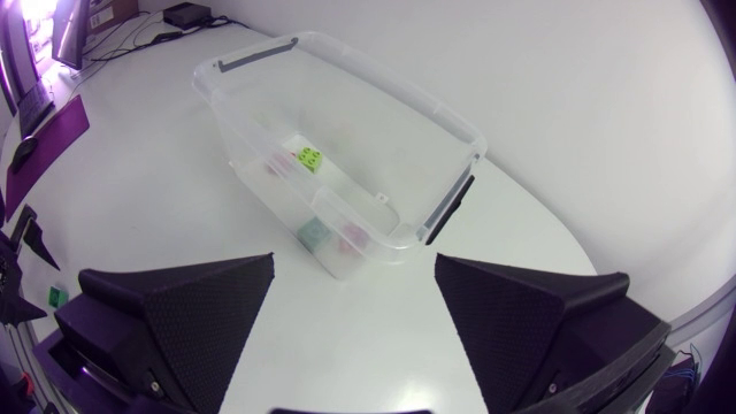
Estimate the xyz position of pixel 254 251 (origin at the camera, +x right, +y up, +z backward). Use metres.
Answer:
(-0.129, -0.072, -0.306)

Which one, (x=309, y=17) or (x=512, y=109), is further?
(x=309, y=17)

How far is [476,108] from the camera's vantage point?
49.0 cm

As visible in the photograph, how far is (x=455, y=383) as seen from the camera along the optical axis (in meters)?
0.256

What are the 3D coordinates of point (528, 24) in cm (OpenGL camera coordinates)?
(30.0, 29.8, -31.4)

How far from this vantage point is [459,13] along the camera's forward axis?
377 millimetres

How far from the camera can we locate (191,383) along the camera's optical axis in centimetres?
4.2

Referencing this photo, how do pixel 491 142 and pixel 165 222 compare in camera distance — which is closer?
pixel 165 222

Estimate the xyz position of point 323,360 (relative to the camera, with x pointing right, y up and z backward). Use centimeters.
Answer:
(-3.8, -18.8, -25.0)

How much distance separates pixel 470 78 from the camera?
45.6 cm

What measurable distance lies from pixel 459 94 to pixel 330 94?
0.957 feet

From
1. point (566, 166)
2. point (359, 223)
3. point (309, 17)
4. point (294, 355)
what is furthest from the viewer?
point (309, 17)

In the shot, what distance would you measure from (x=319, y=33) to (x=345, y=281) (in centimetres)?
33.4

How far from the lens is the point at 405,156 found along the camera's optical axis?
1.105 ft

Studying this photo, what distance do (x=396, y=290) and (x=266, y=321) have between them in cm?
16.6

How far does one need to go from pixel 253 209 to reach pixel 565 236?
2.098ft

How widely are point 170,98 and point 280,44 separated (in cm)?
32.4

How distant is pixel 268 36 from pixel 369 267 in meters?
0.718

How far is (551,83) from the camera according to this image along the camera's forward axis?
35.6 cm

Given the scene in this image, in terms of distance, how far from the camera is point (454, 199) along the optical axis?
0.215 meters

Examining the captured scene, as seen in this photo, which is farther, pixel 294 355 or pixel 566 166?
pixel 566 166

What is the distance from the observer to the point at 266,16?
0.614 meters

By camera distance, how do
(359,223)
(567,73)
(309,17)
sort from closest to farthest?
(359,223) < (567,73) < (309,17)
